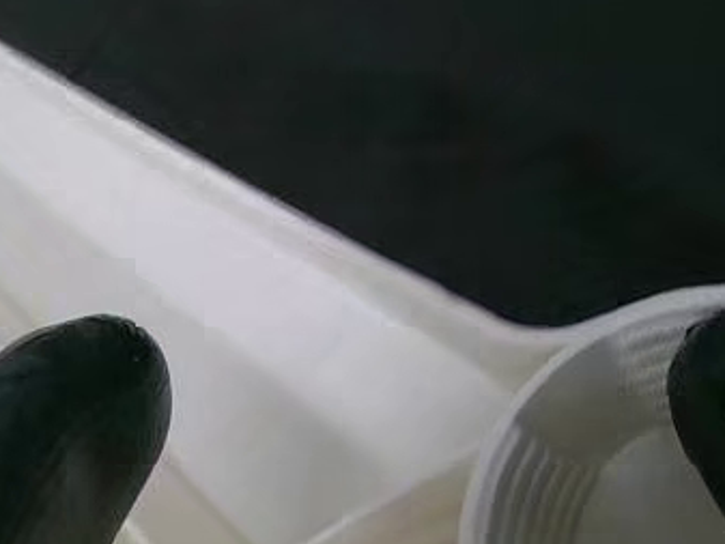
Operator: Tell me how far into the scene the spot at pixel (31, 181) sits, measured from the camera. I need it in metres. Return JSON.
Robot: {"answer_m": 0.245}
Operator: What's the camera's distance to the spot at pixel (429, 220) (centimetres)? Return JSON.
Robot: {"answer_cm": 17.8}
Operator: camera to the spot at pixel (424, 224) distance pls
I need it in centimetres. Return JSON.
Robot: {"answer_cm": 17.7}
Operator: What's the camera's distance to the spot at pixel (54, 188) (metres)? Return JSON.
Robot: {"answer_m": 0.237}
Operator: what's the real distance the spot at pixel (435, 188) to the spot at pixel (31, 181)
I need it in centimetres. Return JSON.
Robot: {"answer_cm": 12.6}
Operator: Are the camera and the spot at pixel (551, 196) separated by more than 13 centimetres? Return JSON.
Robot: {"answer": true}
